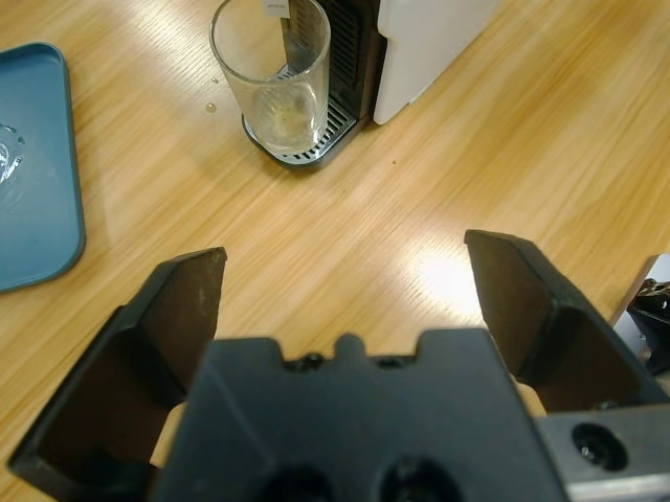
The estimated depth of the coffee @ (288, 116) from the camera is 0.214m.
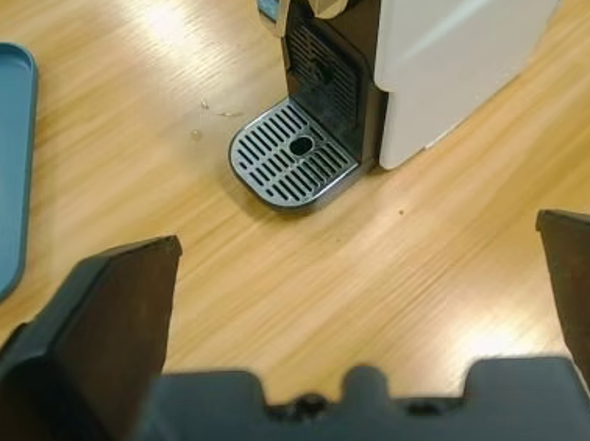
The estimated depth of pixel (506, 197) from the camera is 0.361m.
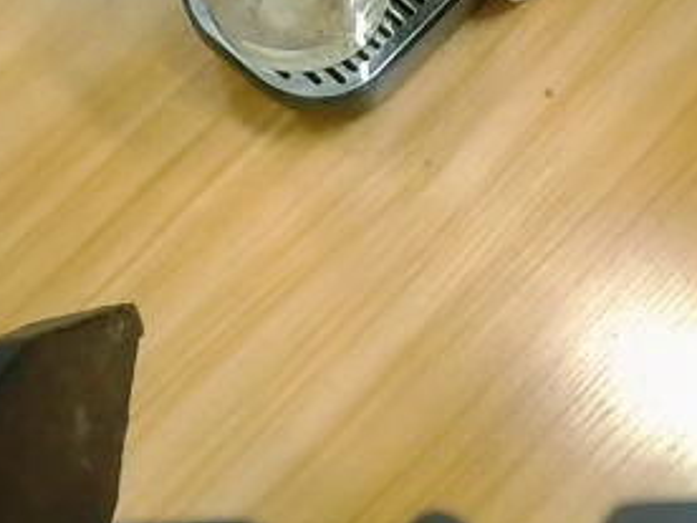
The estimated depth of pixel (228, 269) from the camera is 0.282m.
